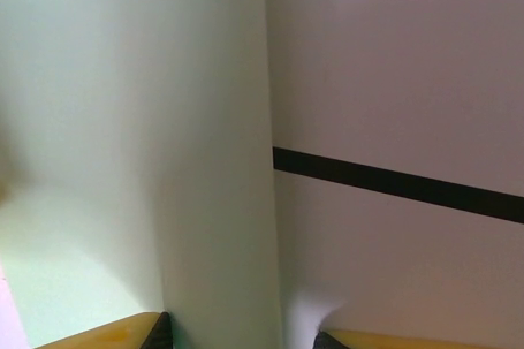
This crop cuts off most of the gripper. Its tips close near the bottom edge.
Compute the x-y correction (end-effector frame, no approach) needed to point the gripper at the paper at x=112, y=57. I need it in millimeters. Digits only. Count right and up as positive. [-23, +56]
